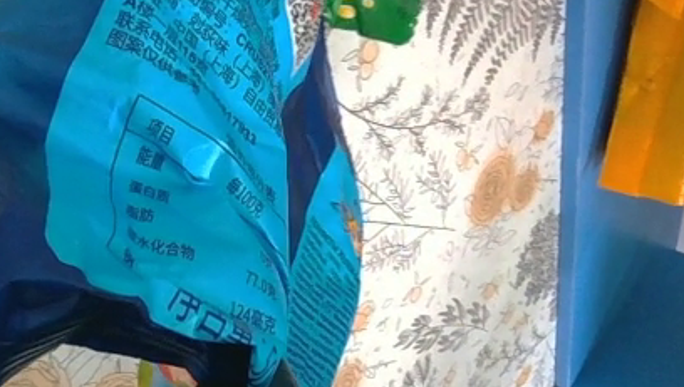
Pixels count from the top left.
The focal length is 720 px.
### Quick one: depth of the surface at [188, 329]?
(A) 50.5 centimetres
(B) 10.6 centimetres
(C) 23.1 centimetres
B

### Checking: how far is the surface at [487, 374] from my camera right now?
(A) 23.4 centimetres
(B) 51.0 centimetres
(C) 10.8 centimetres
B

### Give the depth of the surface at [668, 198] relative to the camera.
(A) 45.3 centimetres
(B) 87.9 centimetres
A

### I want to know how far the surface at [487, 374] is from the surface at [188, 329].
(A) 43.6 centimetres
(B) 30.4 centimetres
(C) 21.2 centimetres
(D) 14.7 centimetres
A

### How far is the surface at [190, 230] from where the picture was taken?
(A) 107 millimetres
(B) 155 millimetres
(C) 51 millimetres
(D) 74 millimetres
A

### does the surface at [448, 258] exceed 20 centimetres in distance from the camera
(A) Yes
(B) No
A

